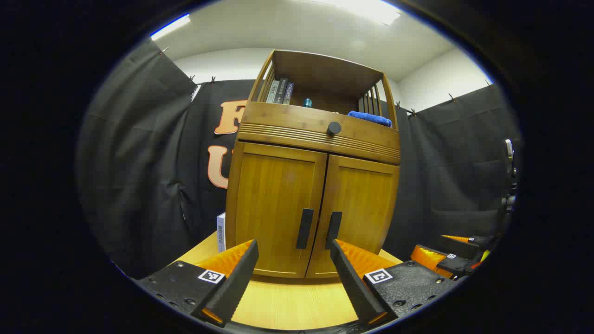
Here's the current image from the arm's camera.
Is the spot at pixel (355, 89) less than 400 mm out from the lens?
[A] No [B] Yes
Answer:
[A]
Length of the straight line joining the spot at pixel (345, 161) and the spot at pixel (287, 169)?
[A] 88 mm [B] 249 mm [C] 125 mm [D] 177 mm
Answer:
[D]
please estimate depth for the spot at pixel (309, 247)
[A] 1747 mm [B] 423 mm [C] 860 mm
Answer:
[B]
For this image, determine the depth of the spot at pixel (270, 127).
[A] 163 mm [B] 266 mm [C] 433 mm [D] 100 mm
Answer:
[C]
